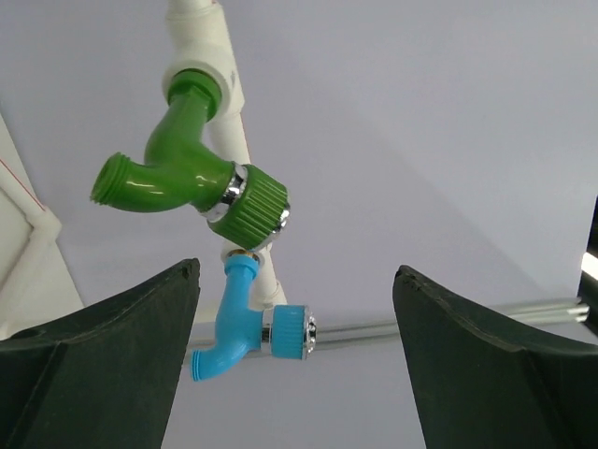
What's the approach distance from the fingertips to the green faucet at pixel x=244, y=203, in mm?
Roughly 30 mm
Figure out whether the green faucet at pixel x=244, y=203 lies left or right of the hand.
Left
